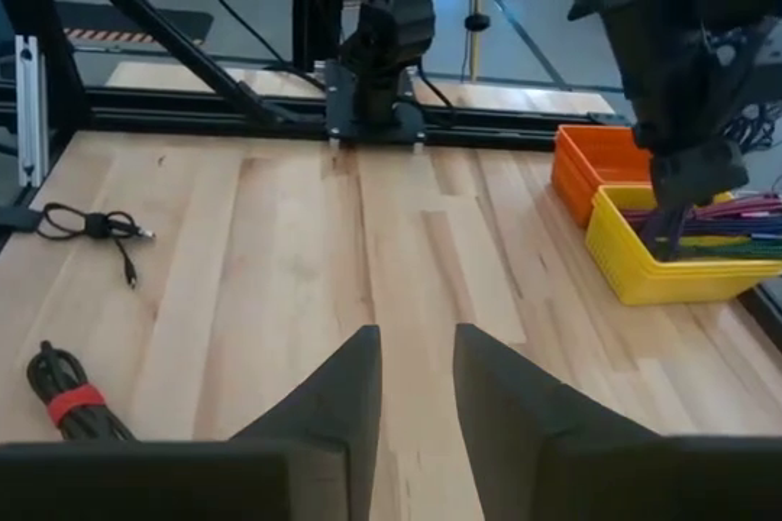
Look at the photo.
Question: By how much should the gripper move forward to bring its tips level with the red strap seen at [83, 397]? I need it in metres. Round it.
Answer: 0.17

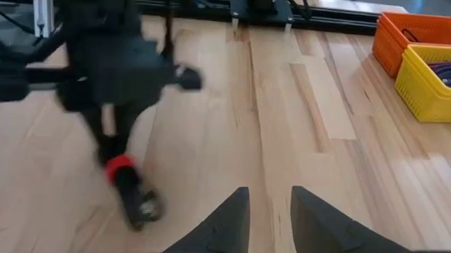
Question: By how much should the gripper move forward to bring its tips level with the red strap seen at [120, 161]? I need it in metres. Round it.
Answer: 0.14

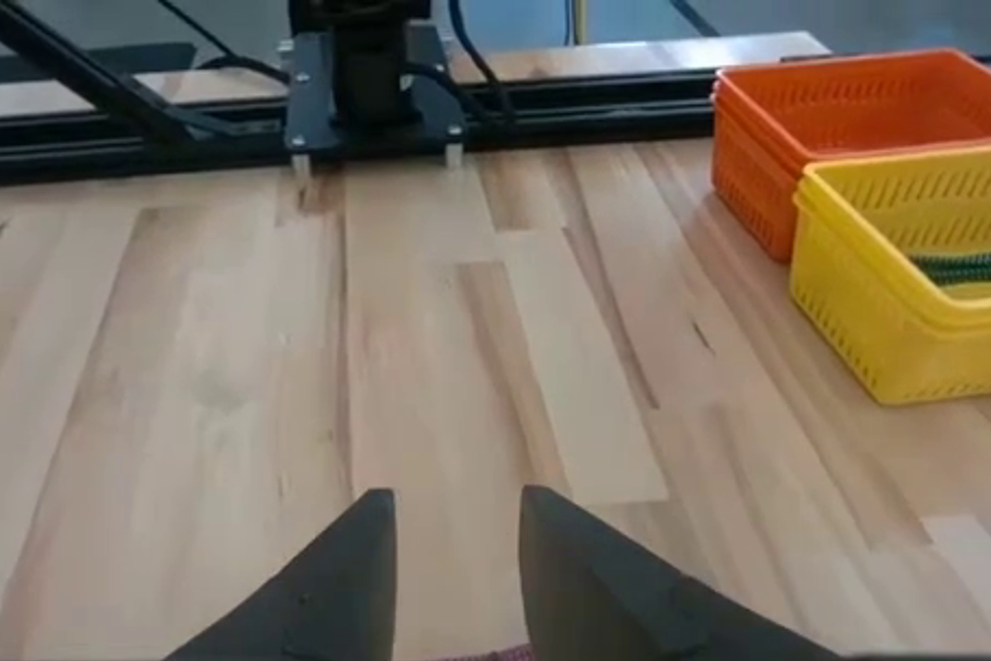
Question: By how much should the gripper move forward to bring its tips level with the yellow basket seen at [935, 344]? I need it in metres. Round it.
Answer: 0.18

